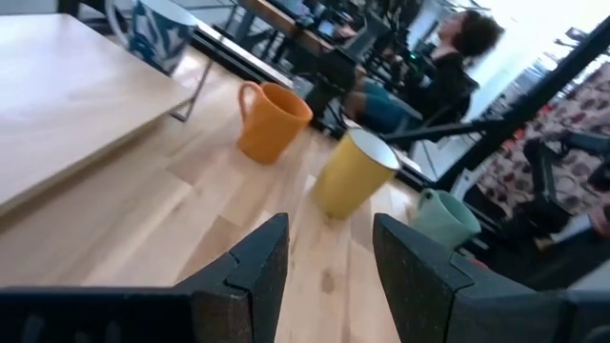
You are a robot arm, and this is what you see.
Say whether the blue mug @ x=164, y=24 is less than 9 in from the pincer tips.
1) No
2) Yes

1

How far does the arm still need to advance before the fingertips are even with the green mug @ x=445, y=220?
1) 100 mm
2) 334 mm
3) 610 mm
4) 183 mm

2

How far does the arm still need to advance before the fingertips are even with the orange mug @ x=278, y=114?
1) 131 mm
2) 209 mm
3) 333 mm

3

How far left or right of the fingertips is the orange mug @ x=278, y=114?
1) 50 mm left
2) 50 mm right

1

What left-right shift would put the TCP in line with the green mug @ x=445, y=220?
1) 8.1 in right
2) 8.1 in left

1

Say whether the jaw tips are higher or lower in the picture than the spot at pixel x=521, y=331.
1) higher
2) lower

1

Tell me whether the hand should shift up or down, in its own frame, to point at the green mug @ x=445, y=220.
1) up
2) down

2

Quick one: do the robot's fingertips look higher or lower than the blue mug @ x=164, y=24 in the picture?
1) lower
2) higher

1

